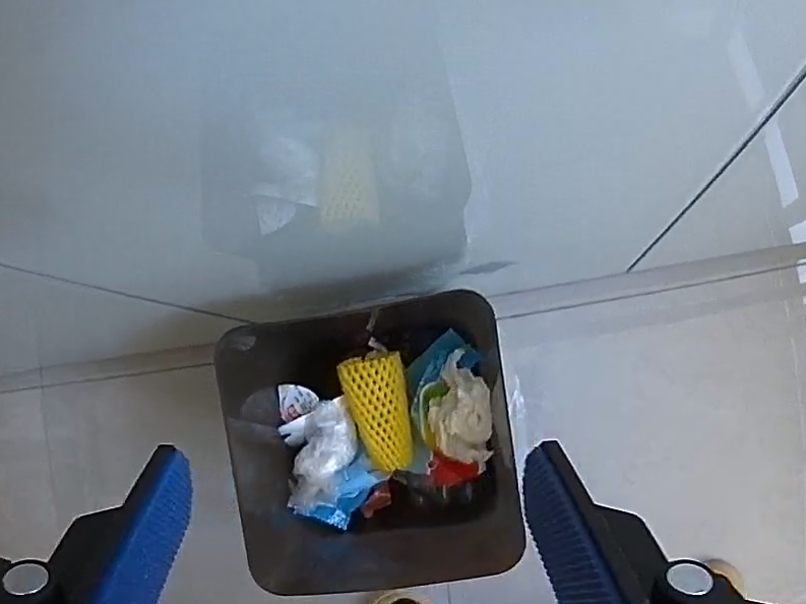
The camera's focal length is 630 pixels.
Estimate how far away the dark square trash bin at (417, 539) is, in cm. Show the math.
Real span ≈ 20.3 cm
Edges: (349, 311), (395, 587)
Apparent span = √((395 - 349)² + (587 - 311)²) = 280 px
Depth = focal length × real span / apparent span = 630 × 20.3 / 280 = 45.7 cm
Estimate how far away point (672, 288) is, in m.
0.656
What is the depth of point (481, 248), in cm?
41.4
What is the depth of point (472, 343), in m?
0.463
